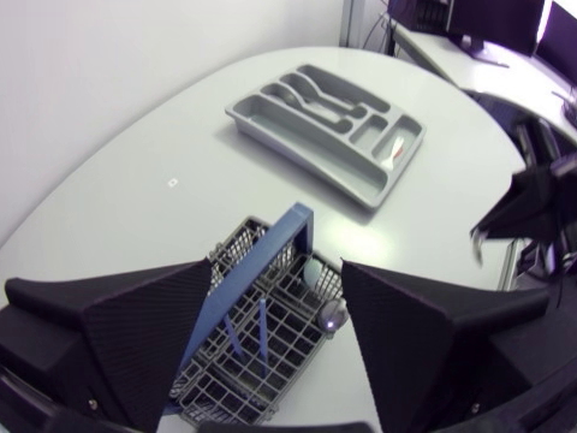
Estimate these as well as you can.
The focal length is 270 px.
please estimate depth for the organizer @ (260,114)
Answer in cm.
about 58.1 centimetres

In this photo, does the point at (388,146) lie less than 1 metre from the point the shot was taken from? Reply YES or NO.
YES

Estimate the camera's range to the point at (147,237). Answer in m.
about 0.427 metres

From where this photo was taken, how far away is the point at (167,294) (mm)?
about 74 millimetres

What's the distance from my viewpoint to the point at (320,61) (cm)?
about 74.2 centimetres

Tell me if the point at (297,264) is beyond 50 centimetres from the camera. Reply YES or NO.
NO

